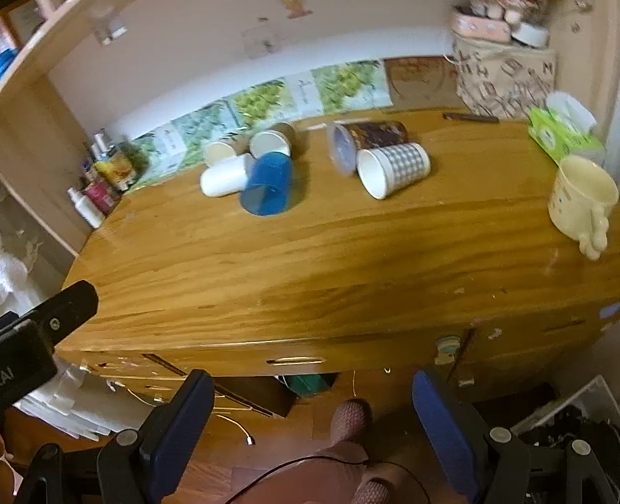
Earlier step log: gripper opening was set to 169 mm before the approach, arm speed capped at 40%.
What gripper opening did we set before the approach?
The gripper opening was set to 169 mm.

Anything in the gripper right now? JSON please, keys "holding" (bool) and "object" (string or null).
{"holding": false, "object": null}

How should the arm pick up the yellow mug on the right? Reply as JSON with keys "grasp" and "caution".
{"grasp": "close on the rim or the handle from above", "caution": "keep it upright and grip gently, it may be breakable"}

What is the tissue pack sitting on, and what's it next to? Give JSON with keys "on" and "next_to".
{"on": "wooden desk", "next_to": "yellow mug"}

What distance separates the blue cup seen at (269, 182) from the camera?
17.4 inches

